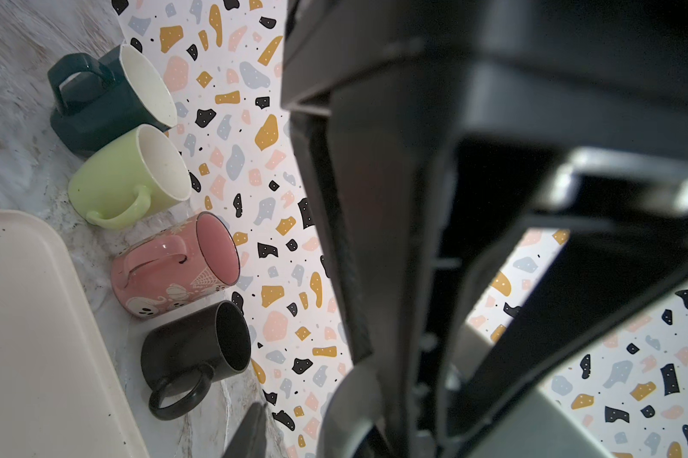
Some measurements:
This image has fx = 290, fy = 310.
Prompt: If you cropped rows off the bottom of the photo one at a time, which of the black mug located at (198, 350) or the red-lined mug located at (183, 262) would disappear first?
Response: the black mug

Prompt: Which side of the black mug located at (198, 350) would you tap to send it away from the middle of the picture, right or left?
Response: right

